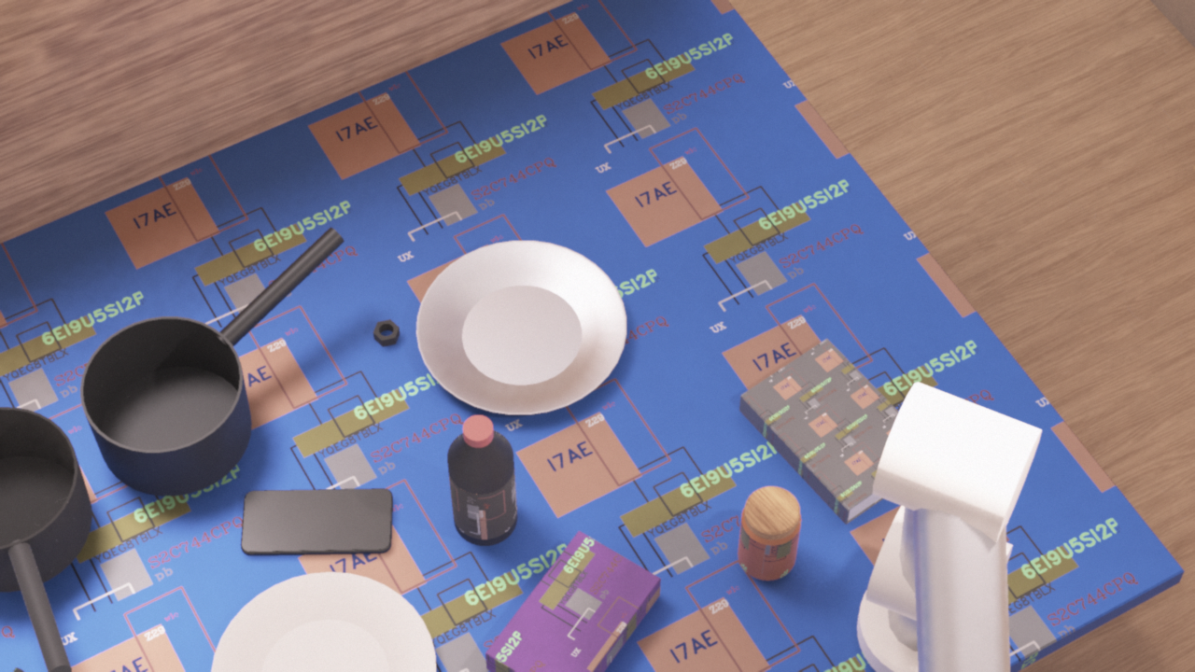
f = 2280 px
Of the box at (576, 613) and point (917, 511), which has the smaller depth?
Point (917, 511)
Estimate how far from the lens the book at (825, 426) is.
2.44 meters
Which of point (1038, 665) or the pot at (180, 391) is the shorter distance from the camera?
The pot at (180, 391)
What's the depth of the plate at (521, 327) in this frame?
2.55 meters
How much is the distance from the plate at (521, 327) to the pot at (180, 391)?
0.38 meters
